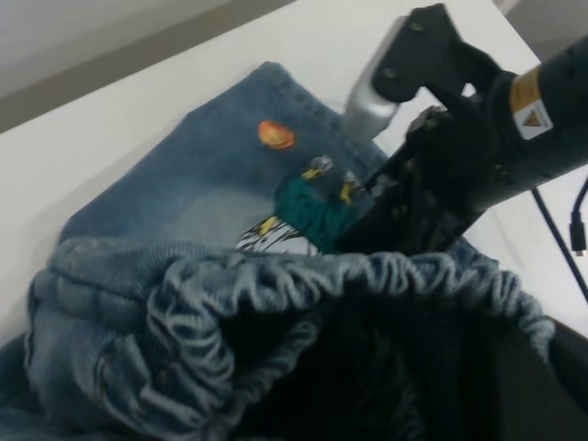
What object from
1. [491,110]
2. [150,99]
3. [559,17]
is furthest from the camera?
[559,17]

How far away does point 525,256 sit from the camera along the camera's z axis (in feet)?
1.658

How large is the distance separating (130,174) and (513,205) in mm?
342

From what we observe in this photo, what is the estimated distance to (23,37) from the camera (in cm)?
38.3

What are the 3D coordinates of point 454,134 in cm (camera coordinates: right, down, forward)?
(7.7, -4.7, 28.5)

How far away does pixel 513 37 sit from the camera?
0.607 metres

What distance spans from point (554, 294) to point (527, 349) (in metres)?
0.439

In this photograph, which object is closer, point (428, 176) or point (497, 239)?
point (428, 176)

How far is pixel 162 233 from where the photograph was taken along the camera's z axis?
0.344 m

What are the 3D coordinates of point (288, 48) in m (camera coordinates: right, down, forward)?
(-0.009, -0.147, 0.464)

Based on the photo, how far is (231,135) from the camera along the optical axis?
399 millimetres

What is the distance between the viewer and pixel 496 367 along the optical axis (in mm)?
98

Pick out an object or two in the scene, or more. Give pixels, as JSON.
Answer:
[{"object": "ruffled elastic band", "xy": [303, 295]}]

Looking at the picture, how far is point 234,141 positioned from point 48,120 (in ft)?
0.391

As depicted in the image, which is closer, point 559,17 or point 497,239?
point 497,239

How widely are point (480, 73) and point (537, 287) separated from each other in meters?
0.281

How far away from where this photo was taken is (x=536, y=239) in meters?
0.515

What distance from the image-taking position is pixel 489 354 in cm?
10.3
